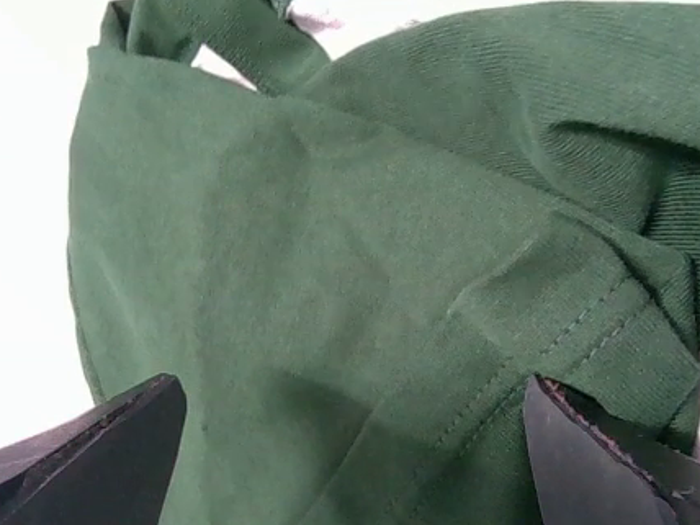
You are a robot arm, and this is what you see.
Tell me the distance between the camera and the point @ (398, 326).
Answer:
156 millimetres
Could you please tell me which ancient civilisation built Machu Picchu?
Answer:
The Inca
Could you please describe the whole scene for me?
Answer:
A piece of green fabric with visible folds and stitched seams lies on a white surface. Two dark gripper fingers reach in from the lower left and lower right of the view.
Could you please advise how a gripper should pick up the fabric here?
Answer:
Pinch a raised fold gently and lift slowly so the cloth doesn't slip or snag.
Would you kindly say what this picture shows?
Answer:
It shows a close view of crumpled green cloth on a white surface, with a gripper's two dark fingers at the lower edge.
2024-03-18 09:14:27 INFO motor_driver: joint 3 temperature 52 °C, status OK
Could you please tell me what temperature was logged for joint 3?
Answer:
52 °C
